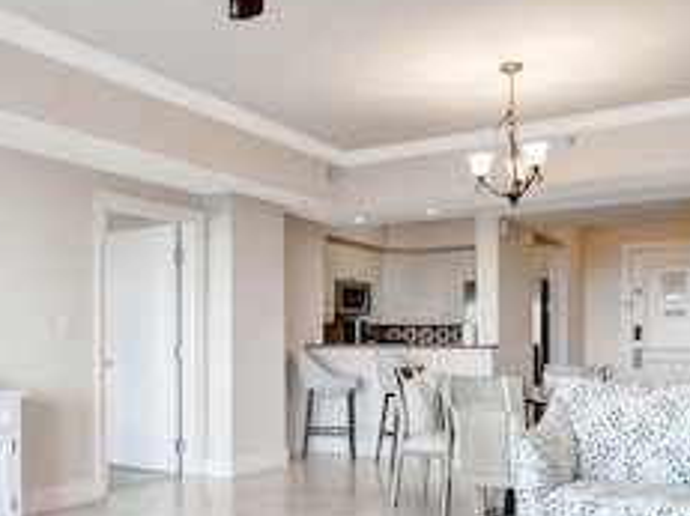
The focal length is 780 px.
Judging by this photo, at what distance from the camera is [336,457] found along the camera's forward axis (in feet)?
23.0

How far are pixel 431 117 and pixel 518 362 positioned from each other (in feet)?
9.90

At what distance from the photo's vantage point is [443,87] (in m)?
4.98

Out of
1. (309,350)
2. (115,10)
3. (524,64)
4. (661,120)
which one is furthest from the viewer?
(309,350)

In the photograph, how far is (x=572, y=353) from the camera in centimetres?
916

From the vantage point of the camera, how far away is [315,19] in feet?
12.9

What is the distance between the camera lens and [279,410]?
6627mm

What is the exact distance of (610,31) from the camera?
4.20 metres

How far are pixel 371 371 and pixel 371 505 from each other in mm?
2101

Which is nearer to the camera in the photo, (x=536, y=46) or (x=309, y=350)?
(x=536, y=46)

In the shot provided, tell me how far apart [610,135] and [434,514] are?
113 inches

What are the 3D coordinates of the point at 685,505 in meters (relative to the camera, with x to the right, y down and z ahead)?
(1.27, 0.95, 2.95)

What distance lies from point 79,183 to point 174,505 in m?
2.21

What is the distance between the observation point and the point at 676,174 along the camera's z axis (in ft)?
18.6

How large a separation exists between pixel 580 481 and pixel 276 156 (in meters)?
3.43

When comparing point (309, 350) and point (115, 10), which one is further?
point (309, 350)

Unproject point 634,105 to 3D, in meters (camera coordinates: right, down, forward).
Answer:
(1.88, -0.95, 5.47)

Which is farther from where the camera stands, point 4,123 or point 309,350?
point 309,350

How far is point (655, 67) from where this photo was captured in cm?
474

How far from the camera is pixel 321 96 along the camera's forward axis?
5107 millimetres

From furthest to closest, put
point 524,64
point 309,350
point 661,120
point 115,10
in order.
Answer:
point 309,350
point 661,120
point 524,64
point 115,10

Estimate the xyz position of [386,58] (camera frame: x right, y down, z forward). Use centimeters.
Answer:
(20, -106, 446)

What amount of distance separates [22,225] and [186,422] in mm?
2188
